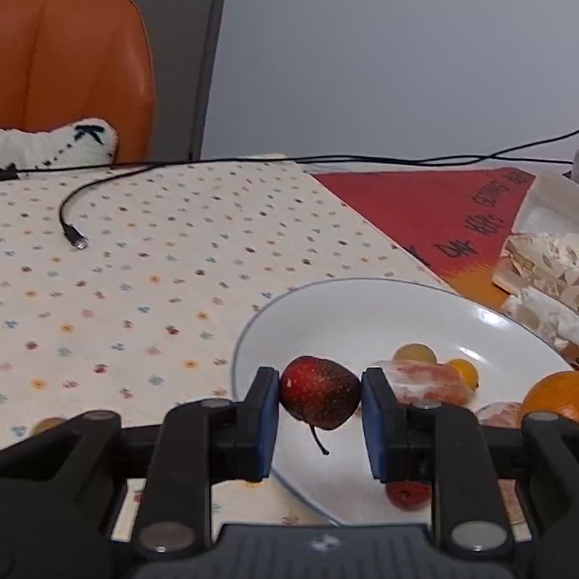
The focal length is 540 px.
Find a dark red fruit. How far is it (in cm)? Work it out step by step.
Location: (320, 390)
Opposite edges: (303, 422), (334, 361)
Size in pixels = √((334 − 303)² + (422 − 361)²) = 68 px
Physical size ≈ 1.9 cm
Depth = focal length × physical size / size in pixels = 540 × 1.9 / 68 = 15.1 cm
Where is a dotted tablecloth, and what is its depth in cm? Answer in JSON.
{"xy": [41, 264], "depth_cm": 35.1}
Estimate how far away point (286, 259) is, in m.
0.43
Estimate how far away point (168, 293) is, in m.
0.35
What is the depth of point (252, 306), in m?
0.37
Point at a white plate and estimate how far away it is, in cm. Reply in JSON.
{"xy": [328, 306], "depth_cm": 32.7}
